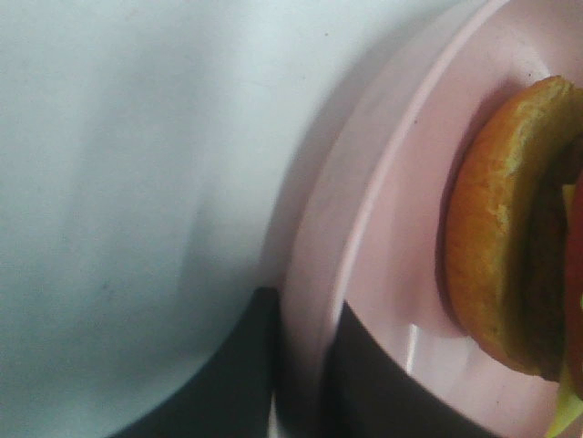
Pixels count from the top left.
For this image, is the spot at (x=352, y=411) less than 3.8 inches away from the camera? Return a boolean.
true

Please estimate how far the spot at (x=561, y=347) lies from the spot at (x=88, y=317). Give it in inches.
It comes to 5.0 inches.

For this image, is the spot at (x=367, y=131) less than 7 inches away from the camera? Return a boolean.
true

distance from camera to the spot at (x=88, y=317) in inches?
About 3.7 inches.

does the spot at (x=109, y=72) exceed 6 inches in distance from the camera
Return a boolean.
false

Which is nearer in depth, the spot at (x=128, y=182) or the spot at (x=561, y=347)?
Closer: the spot at (x=128, y=182)

Give me the depth of the spot at (x=64, y=272). Give it in inches.
Looks like 3.5 inches.

